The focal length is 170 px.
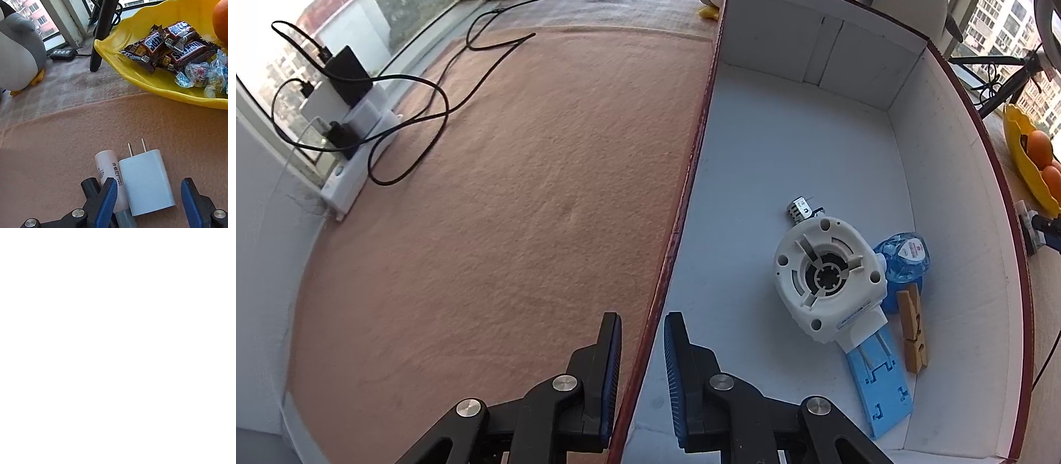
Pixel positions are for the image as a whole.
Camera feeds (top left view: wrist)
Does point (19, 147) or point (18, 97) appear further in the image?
point (18, 97)

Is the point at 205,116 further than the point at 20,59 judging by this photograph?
No

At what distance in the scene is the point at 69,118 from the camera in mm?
210

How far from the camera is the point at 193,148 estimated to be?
0.134 meters

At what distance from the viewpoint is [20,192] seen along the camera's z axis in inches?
7.25

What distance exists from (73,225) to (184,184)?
0.071 meters

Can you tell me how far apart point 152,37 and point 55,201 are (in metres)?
0.217

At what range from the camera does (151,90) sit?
12.0 cm

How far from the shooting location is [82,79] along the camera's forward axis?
24.4 centimetres

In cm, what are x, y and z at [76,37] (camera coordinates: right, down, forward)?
(-7.7, -14.8, 29.4)

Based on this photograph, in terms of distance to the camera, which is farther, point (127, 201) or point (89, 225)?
point (127, 201)

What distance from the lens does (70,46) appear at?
0.314m

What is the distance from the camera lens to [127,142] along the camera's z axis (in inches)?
6.35

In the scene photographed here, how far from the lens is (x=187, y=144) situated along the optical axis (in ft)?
0.451

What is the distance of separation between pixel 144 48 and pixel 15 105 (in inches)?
10.52

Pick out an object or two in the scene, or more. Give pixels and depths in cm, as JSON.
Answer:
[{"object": "white charger", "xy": [147, 183], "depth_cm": 11.3}]

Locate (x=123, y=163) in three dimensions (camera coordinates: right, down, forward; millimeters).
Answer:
(7, 39, 128)

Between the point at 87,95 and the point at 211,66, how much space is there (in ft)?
0.511
